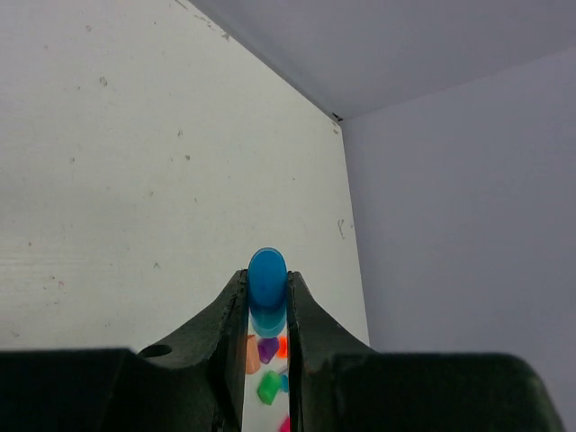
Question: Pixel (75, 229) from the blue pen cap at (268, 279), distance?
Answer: roughly 204 mm

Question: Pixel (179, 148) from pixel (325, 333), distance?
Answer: roughly 335 mm

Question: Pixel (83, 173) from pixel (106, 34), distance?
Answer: roughly 138 mm

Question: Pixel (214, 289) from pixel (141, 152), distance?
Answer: roughly 161 mm

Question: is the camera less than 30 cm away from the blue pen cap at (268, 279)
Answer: yes

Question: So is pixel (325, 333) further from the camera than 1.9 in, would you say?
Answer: yes

